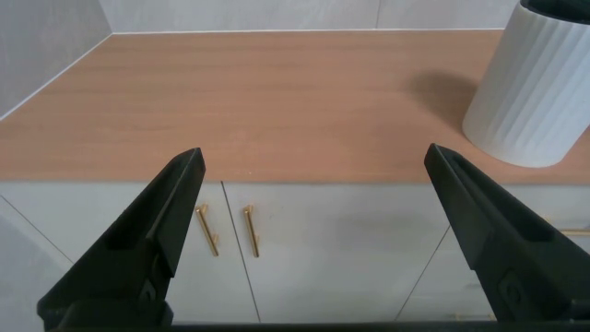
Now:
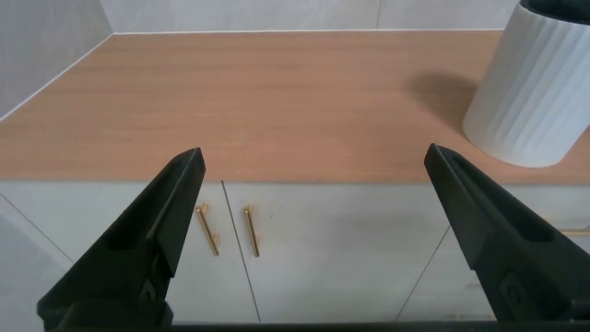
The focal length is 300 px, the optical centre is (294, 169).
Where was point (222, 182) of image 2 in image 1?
[222, 182]
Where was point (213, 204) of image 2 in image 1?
[213, 204]
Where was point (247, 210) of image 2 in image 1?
[247, 211]
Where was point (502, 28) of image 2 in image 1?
[503, 27]
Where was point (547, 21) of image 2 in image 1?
[547, 21]
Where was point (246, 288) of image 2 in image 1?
[246, 288]
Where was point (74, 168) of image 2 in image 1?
[73, 168]
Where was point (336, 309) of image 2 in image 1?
[335, 309]
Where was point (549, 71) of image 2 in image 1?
[550, 71]
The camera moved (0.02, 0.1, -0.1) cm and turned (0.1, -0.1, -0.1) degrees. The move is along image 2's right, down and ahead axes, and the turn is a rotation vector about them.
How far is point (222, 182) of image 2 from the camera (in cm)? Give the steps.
Match in image 1: (222, 182)
Lens distortion: small
Without the rotation = (222, 182) rotated by (-0.1, 0.1, 0.1) degrees = (223, 182)
Disparity in x = 223 - 222 = 1 px, too small to triangulate
Estimated depth ~ 46.4 cm
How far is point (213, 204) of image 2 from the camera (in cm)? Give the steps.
Match in image 1: (213, 204)
Lens distortion: small
Without the rotation = (213, 204) rotated by (-0.1, 0.1, 0.1) degrees = (213, 204)
Disparity in x = 213 - 213 = 0 px, too small to triangulate
Estimated depth ~ 51.0 cm
